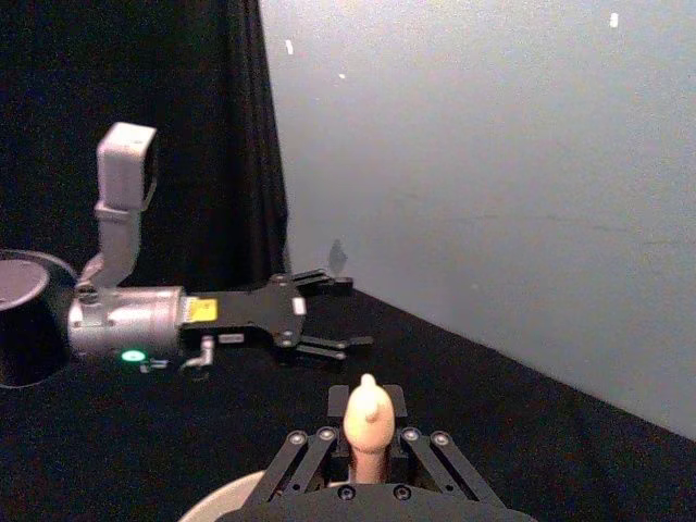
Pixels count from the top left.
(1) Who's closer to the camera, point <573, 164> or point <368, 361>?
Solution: point <573, 164>
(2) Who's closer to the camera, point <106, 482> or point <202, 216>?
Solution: point <106, 482>
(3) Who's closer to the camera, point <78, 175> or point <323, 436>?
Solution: point <323, 436>
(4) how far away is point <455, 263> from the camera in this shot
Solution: 58.4 centimetres
